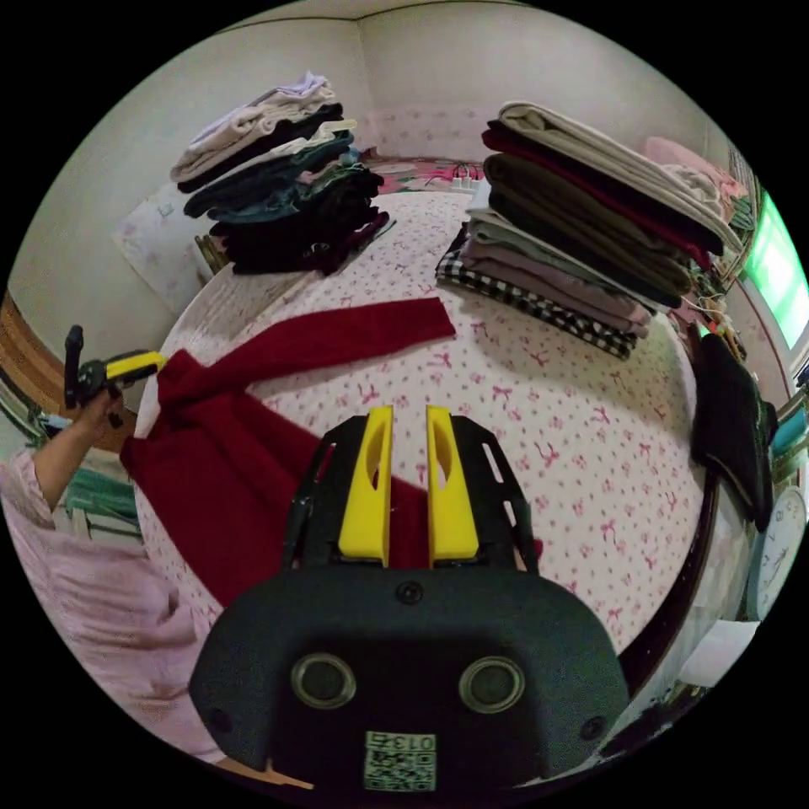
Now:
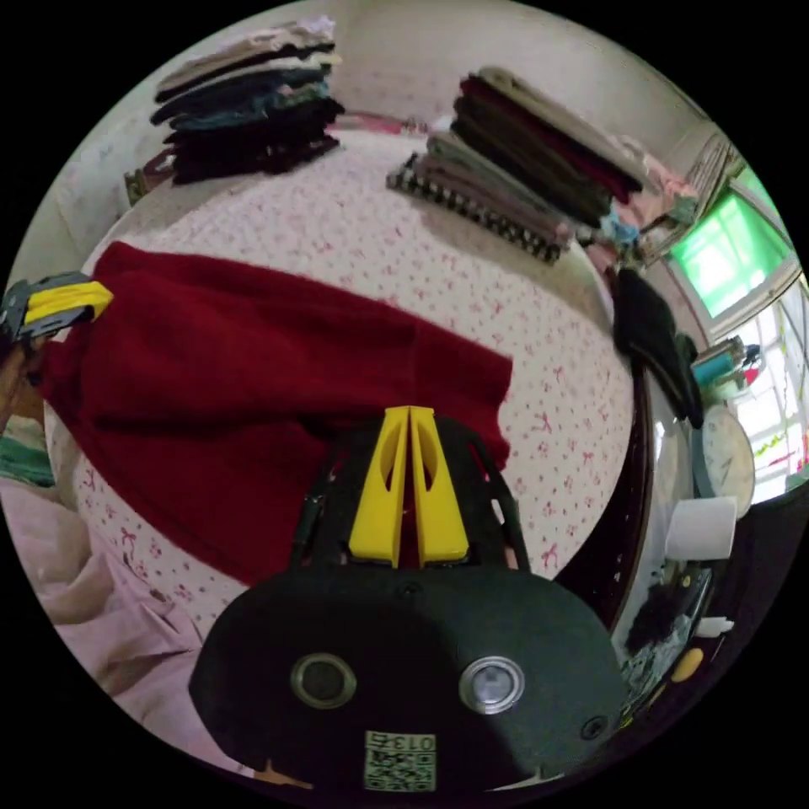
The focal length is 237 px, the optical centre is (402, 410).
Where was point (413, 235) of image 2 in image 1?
[462, 360]
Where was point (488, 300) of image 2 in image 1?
[539, 446]
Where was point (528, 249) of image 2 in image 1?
[599, 344]
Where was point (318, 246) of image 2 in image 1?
[361, 389]
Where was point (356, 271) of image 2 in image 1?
[396, 426]
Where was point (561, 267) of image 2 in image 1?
[639, 354]
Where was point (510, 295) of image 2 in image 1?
[568, 430]
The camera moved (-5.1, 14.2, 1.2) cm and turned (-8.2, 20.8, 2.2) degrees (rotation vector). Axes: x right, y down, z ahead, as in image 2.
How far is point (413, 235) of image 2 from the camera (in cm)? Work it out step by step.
In image 1: (462, 360)
Lens distortion: too large to triangulate
Depth by eye ≈ 29.0 cm
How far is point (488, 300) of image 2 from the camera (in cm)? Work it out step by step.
In image 1: (539, 446)
Lens distortion: too large to triangulate
Depth by eye ≈ 27.8 cm
